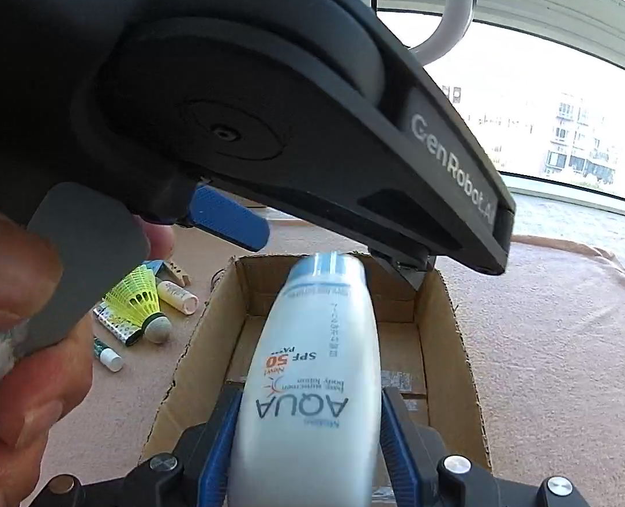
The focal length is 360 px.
Query: quick q: the point at (357, 409) farther from cam than the point at (493, 357)?
Result: no
Query: Quick one: depth of the point at (432, 441)?
Result: 3.1 in
Query: Does the point at (407, 465) appear deeper in the image than the point at (134, 313)?
Result: no
Query: How far is the point at (326, 506) from me, looking through this camera?
Result: 3.0 in
Query: How far off is the point at (224, 462) from whoever took this picture?
Result: 3.2 in
